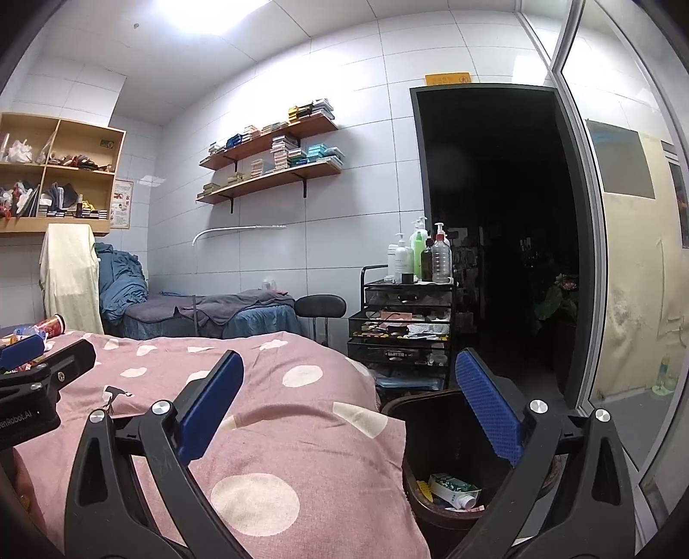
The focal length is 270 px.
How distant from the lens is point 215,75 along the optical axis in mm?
1860

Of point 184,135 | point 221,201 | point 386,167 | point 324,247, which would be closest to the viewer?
point 386,167

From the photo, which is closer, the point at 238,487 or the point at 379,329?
the point at 238,487

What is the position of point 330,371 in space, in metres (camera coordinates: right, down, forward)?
(-0.032, 0.161, 0.439)

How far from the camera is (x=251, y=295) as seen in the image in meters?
1.361

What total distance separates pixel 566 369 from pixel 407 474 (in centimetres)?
191.3

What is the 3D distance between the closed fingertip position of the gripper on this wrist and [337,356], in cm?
43.5

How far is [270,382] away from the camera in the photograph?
16.32 inches

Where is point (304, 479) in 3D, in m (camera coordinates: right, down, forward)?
(-0.038, 0.170, 0.174)

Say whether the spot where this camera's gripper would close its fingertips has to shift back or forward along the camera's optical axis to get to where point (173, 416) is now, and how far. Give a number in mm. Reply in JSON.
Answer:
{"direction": "back", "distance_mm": 67}

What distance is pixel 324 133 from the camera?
5.124ft

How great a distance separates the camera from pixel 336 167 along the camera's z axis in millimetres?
1457

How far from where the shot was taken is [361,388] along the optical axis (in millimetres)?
435

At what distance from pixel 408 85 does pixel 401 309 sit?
1.410 metres

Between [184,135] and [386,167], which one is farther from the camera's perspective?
[184,135]

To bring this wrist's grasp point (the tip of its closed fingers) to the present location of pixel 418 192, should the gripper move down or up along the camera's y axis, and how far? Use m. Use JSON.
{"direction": "up", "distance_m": 0.505}

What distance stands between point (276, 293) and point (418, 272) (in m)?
0.862

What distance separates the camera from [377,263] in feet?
4.850

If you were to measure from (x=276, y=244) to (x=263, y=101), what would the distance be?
1257 millimetres

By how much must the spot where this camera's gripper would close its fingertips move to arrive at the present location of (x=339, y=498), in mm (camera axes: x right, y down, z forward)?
(-9, 141, 29)

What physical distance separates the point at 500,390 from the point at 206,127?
293.4 centimetres

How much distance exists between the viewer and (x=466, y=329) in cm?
263.3

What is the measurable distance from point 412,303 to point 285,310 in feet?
2.473

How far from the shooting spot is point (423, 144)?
1.332 meters

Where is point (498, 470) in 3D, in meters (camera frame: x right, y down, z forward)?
(0.263, 0.341, 0.321)

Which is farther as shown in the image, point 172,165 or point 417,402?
point 172,165

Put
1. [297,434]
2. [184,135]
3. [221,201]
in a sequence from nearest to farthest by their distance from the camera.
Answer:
[297,434] → [221,201] → [184,135]
